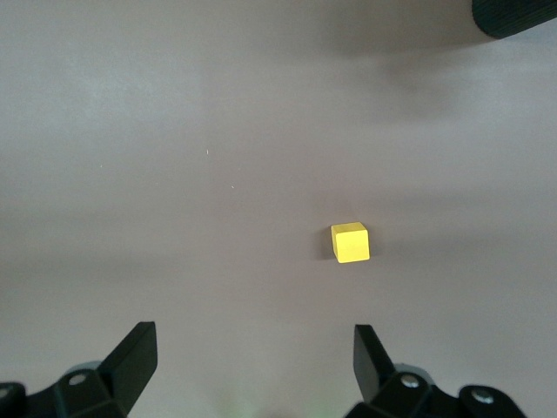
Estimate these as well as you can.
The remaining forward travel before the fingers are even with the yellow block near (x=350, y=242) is 0.351 meters.
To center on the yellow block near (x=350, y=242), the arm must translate right.
